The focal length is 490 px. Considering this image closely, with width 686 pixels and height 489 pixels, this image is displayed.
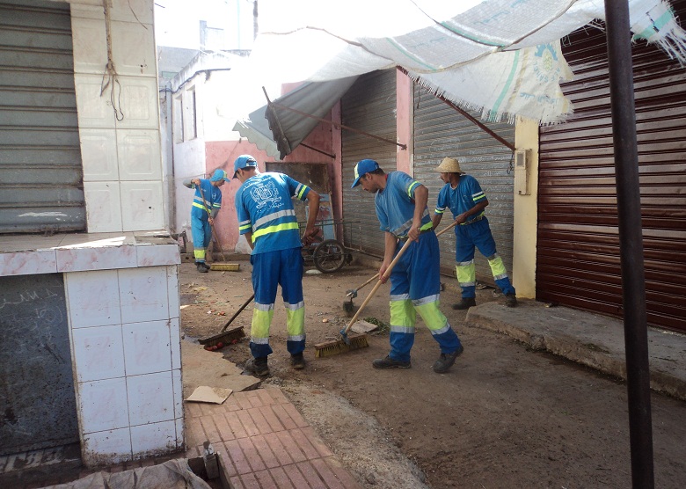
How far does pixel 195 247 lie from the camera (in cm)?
960

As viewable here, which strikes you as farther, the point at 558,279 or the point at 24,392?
the point at 558,279

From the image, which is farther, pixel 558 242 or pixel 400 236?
pixel 558 242

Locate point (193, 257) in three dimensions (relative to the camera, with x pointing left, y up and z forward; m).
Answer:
(3.35, -0.29, 10.98)

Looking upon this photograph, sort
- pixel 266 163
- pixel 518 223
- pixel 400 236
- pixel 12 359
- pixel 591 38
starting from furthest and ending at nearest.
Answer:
pixel 266 163
pixel 518 223
pixel 591 38
pixel 400 236
pixel 12 359

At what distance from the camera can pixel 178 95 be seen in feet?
47.2

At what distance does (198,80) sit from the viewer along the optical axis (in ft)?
40.6

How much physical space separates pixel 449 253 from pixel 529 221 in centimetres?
203

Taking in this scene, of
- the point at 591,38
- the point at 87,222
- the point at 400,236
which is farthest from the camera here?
the point at 591,38

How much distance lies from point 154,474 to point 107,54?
2.24 m

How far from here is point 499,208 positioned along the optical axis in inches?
277

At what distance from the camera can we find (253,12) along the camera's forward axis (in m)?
12.0

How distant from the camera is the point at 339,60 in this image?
452 centimetres

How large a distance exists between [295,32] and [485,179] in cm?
407

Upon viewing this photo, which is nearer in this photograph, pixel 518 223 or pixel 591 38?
pixel 591 38

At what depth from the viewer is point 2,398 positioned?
2.41 metres

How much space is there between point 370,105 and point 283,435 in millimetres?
8645

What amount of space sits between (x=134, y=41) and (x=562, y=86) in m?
4.76

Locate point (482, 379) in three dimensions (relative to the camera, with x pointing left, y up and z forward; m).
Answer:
(-1.22, -1.18, 4.30)

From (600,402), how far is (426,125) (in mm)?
5879

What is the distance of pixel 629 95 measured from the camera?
141 cm

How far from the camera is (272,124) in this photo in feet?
29.5

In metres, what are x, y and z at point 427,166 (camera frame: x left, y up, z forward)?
(-1.49, 1.37, 8.65)
